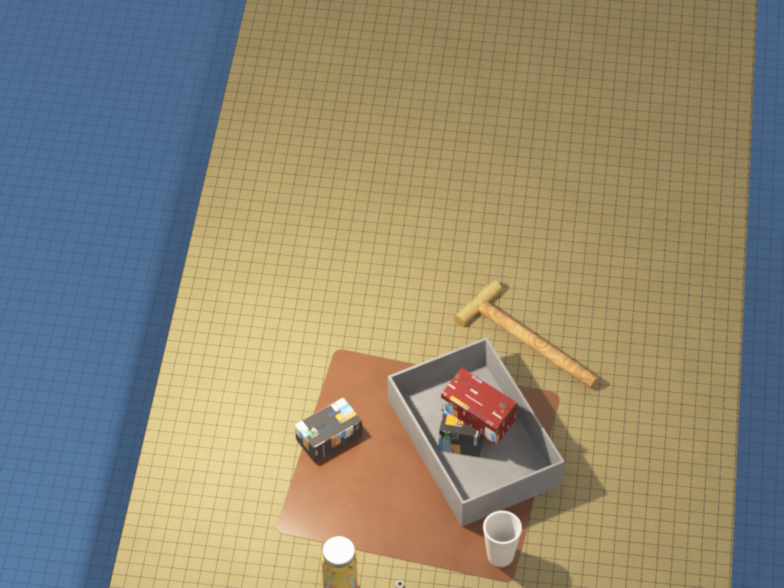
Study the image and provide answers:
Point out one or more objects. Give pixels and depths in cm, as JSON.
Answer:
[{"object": "cup", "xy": [501, 537], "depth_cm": 395.4}, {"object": "box", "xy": [328, 430], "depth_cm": 406.2}]

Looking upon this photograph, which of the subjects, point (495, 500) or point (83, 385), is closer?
point (495, 500)

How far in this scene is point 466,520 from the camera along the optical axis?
156.98 inches

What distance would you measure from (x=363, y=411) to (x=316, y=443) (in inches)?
5.49

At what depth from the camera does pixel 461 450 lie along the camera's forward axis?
4074 millimetres

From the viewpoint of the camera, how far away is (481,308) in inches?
167.81

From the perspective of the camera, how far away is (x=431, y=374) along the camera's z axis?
4156mm

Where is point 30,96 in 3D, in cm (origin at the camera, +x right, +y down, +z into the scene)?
(-87.9, -47.9, 553.6)

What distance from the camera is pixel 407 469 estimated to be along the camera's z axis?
406.9cm

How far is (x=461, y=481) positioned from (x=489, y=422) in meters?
0.138

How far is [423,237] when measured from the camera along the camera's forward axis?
14.413 ft

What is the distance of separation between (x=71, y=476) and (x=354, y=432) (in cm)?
100.8

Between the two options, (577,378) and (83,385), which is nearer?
(577,378)

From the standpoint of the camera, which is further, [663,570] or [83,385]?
[83,385]

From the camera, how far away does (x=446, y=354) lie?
4131 mm

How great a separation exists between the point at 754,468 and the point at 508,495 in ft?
3.465

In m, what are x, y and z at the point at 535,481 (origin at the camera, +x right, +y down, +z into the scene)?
(0.252, 0.328, 3.994)

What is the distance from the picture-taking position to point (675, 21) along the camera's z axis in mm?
4741
